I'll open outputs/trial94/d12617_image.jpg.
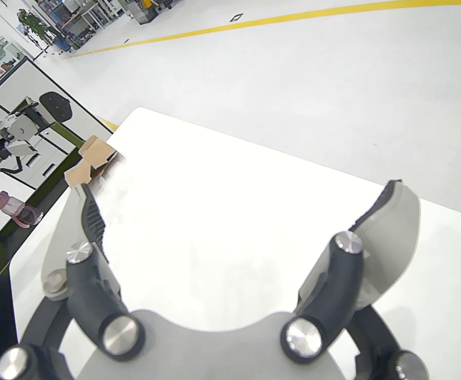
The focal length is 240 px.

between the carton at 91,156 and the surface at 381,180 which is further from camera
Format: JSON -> {"result": "surface at 381,180"}
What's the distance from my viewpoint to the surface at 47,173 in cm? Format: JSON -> {"result_cm": 158.6}
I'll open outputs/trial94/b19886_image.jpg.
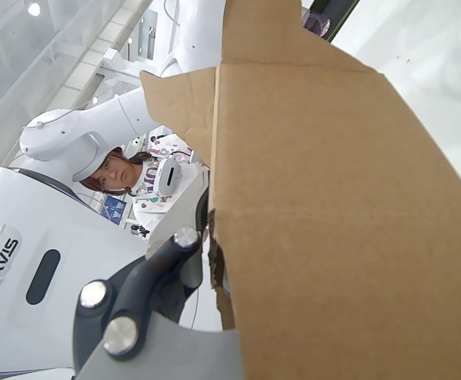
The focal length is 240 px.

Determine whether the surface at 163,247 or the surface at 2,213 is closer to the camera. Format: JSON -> {"result": "surface at 163,247"}
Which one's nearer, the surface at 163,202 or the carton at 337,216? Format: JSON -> {"result": "carton at 337,216"}
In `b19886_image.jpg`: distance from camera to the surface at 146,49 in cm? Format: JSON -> {"result_cm": 553.9}
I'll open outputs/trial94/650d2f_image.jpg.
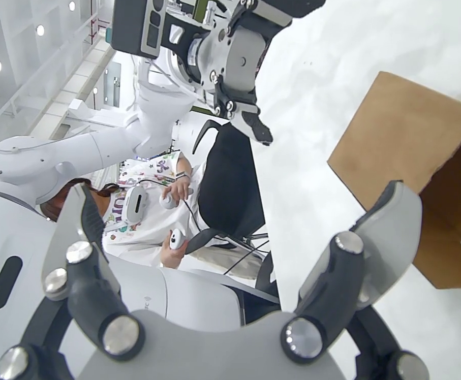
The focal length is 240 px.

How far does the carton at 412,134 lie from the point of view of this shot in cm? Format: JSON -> {"result_cm": 13.7}
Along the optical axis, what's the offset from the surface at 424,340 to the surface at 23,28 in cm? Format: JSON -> {"result_cm": 384.4}
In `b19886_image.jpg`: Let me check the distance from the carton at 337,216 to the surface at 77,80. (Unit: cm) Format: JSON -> {"result_cm": 633.7}
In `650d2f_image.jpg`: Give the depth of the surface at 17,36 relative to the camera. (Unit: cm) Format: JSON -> {"result_cm": 405.5}
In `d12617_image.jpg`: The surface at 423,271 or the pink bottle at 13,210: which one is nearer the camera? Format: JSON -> {"result": "surface at 423,271"}
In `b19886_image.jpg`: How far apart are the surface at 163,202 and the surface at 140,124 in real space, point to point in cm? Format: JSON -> {"result_cm": 56.7}
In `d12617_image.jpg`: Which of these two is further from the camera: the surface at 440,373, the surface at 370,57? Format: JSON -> {"result": "surface at 370,57"}
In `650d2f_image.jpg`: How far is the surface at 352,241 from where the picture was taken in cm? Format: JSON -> {"result_cm": 7.8}
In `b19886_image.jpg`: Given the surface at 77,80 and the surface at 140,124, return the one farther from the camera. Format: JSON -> {"result": "surface at 77,80"}
